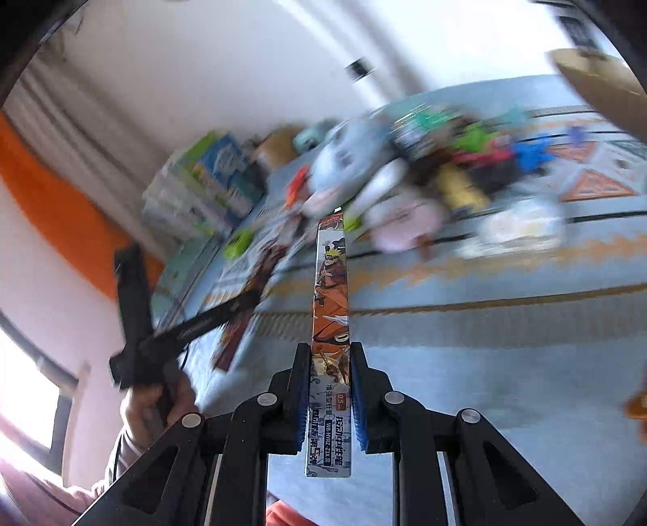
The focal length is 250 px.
Taking depth into account, the point at x=304, y=313 and the point at x=223, y=437 are 187 millimeters apart.
Taking depth into account, the point at x=333, y=255 and the point at x=349, y=73 are 418 millimeters apart.
Taking depth into account, the point at x=451, y=331 and the point at x=358, y=232 are 147 millimeters apart.
Comparing the point at x=304, y=313 with the point at x=223, y=437, the nearer to the camera is the point at x=223, y=437.
The estimated depth of the point at x=333, y=255 from the camera is 142 millimeters.
When the point at x=451, y=331 and the point at x=358, y=232 are compared by camera distance, the farther is the point at x=358, y=232.
